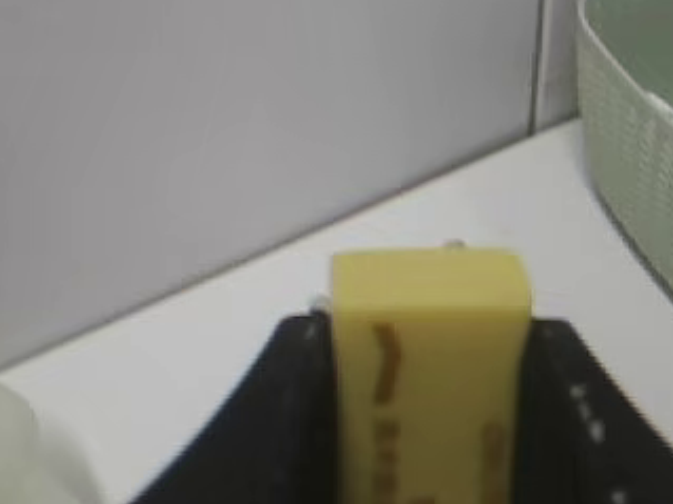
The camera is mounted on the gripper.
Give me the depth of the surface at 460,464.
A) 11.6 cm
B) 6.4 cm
A

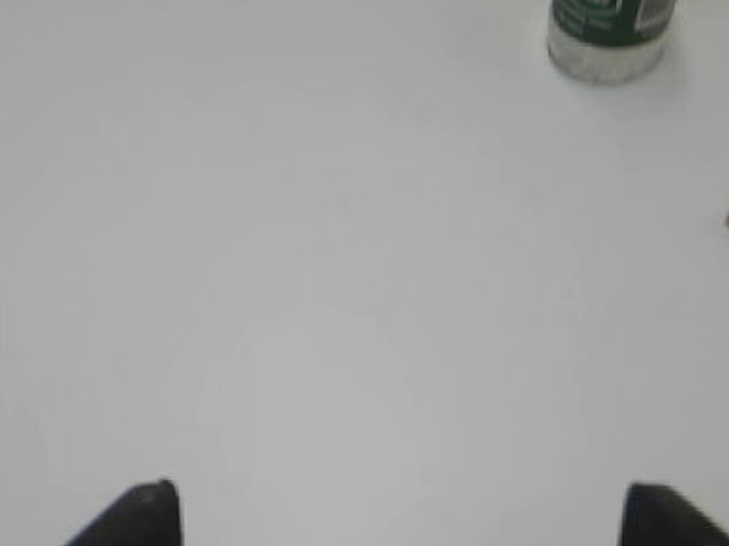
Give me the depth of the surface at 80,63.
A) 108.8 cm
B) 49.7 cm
B

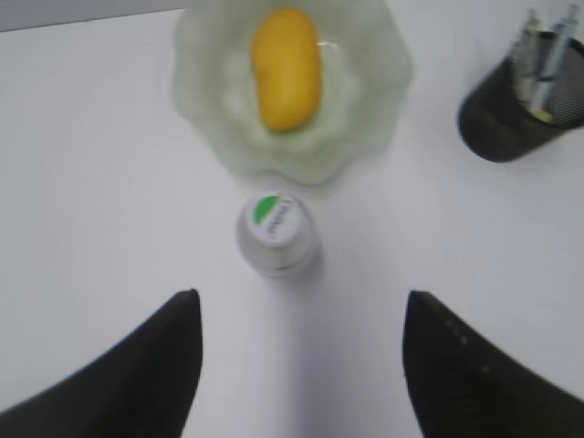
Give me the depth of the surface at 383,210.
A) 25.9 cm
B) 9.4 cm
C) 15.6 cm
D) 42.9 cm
D

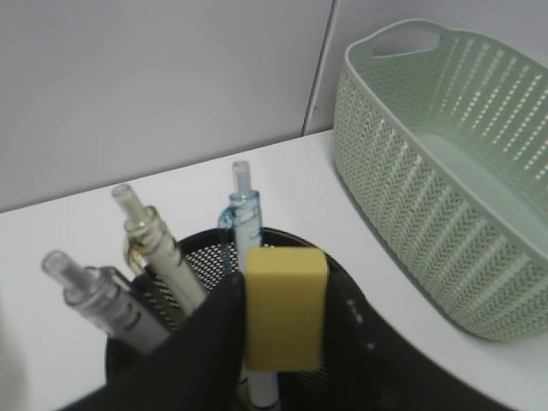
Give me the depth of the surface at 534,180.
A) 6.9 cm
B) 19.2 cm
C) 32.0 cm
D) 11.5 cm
C

